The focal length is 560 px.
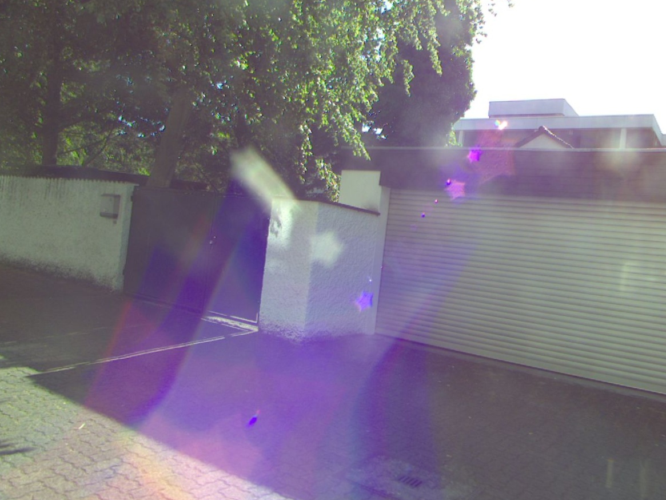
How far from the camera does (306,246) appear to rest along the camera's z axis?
747 centimetres

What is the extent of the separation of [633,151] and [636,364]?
246 cm

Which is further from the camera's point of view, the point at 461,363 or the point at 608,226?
the point at 461,363

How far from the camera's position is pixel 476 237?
788 centimetres

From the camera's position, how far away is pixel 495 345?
759 cm

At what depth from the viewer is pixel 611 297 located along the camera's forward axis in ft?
22.1

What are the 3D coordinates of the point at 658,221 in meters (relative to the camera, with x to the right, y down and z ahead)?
(3.95, -0.33, 6.48)

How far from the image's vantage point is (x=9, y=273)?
37.9ft

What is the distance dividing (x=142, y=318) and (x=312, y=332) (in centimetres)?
256

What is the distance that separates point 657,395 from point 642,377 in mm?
240

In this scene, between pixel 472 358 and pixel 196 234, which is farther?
pixel 196 234

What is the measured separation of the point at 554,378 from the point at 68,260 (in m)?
8.62

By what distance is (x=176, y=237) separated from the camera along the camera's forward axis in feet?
30.0

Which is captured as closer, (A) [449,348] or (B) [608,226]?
(B) [608,226]

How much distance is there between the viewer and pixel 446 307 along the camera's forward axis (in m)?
8.09

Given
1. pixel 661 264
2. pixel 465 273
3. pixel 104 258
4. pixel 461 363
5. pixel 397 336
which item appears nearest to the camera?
pixel 661 264

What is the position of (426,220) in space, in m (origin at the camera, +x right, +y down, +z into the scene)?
(1.41, -0.43, 8.40)

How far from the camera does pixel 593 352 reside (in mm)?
6815

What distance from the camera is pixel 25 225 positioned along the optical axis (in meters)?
11.8

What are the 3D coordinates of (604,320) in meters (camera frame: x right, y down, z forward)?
(3.41, 0.86, 6.78)

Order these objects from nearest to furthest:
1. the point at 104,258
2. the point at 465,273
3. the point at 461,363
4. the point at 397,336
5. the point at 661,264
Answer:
the point at 661,264 < the point at 461,363 < the point at 465,273 < the point at 397,336 < the point at 104,258

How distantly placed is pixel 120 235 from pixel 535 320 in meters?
6.87

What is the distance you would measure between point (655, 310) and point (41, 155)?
17485 millimetres
